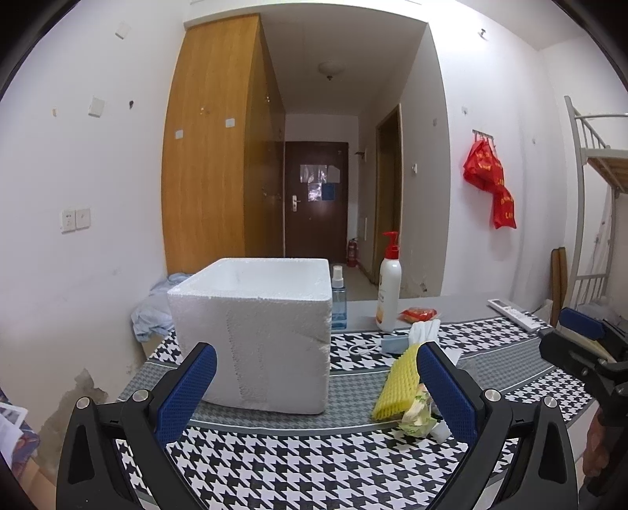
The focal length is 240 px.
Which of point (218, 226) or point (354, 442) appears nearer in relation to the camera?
point (354, 442)

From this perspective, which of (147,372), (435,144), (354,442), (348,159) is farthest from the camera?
(348,159)

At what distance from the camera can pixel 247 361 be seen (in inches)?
9.55

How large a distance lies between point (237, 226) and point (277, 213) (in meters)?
1.735

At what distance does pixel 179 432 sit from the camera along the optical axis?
64 millimetres

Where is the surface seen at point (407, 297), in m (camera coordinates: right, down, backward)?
(0.801, 0.220, -2.003)

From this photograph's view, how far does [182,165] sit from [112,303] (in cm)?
93.3

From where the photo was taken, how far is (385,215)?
2.792m

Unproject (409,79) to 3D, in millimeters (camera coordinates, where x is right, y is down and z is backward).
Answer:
(824, -1707, -1509)

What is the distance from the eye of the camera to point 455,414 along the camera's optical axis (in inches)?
2.66

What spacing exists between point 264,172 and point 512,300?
2.433 meters

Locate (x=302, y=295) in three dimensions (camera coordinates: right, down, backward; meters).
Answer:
(-0.012, 0.022, -0.229)

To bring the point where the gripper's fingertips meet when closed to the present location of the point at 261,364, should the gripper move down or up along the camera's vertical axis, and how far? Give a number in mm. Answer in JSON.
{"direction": "down", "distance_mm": 64}

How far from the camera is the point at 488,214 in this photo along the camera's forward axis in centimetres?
131.0

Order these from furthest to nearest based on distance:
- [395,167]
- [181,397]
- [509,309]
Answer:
[395,167] > [509,309] > [181,397]

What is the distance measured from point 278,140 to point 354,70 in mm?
1327

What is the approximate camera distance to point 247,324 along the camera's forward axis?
23.0cm

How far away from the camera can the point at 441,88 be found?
3.627ft

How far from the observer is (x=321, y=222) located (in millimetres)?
3888

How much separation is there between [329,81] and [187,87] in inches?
73.76

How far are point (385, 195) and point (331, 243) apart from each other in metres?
1.462

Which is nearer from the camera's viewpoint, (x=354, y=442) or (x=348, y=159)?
(x=354, y=442)

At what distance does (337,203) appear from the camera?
12.521 feet

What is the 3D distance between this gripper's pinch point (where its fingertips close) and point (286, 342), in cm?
11.4

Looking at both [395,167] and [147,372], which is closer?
[147,372]

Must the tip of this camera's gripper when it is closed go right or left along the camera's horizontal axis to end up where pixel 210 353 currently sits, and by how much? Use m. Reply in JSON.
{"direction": "left", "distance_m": 0.049}

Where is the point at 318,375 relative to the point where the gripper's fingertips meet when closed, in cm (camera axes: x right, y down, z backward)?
(0.3, 7.7, -11.6)
